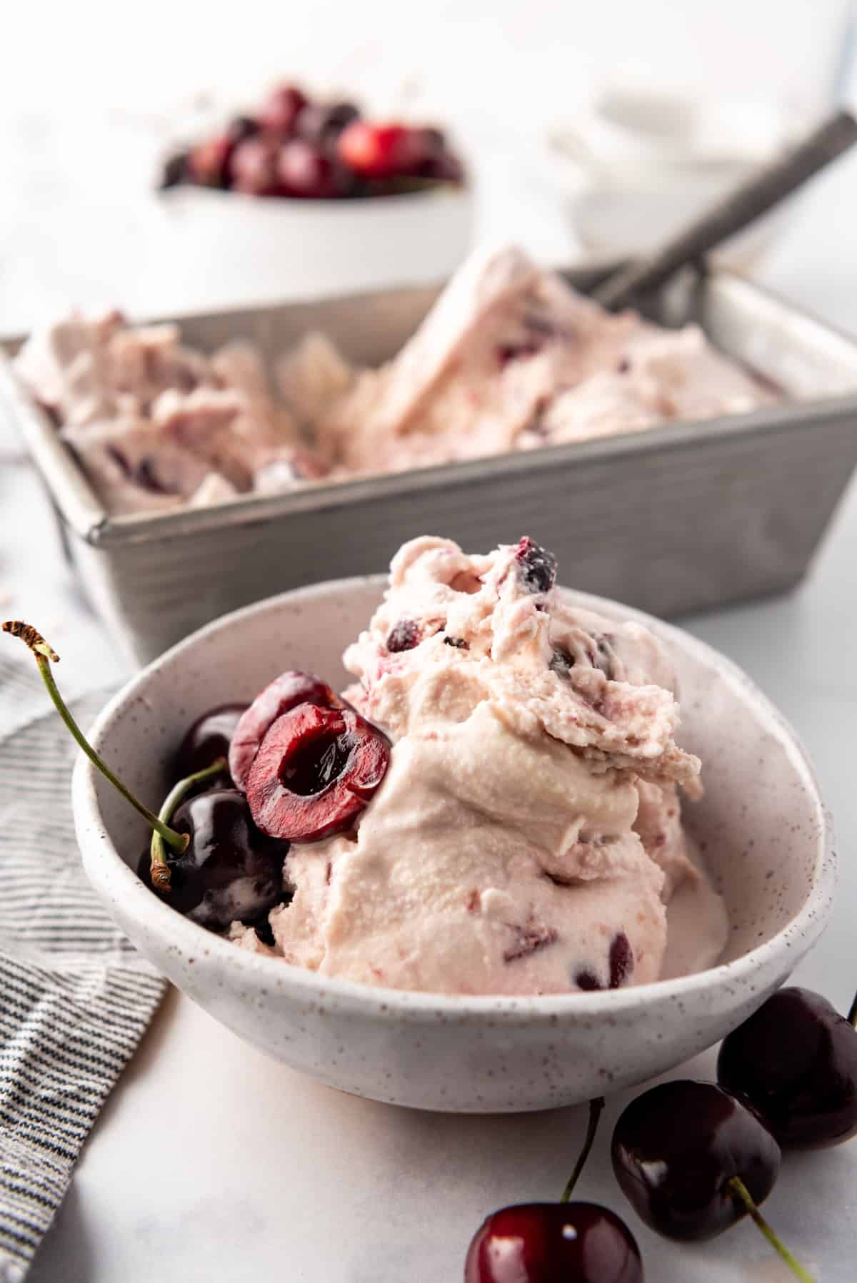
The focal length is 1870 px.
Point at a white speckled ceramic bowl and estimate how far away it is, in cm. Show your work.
Pixel: (464, 1030)
Endpoints: (78, 830), (818, 933)
Size in pixels = √((818 - 78)² + (933 - 830)²) = 747 px
Actual size ≈ 11.6 cm
Distance = focal length × actual size / size in pixels = 1870 × 11.6 / 747 = 29.0 cm
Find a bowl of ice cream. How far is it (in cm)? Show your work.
Pixel: (479, 837)
Endpoints: (73, 785), (829, 883)
Size in pixels = √((829 - 73)² + (883 - 785)²) = 762 px
Actual size ≈ 12.3 cm
Distance = focal length × actual size / size in pixels = 1870 × 12.3 / 762 = 30.2 cm
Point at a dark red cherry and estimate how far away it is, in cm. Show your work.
Pixel: (691, 1159)
Endpoints: (613, 1134), (773, 1183)
Size in pixels = √((773 - 613)² + (1183 - 1134)²) = 167 px
Actual size ≈ 2.6 cm
Distance = focal length × actual size / size in pixels = 1870 × 2.6 / 167 = 29.1 cm
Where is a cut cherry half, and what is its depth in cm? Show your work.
Pixel: (315, 773)
Endpoints: (258, 826), (368, 723)
Size in pixels = √((368 - 258)² + (826 - 723)²) = 151 px
Actual size ≈ 2.5 cm
Distance = focal length × actual size / size in pixels = 1870 × 2.5 / 151 = 31.0 cm
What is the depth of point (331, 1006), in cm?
27.5
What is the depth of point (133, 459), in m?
0.43
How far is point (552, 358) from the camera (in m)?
0.47
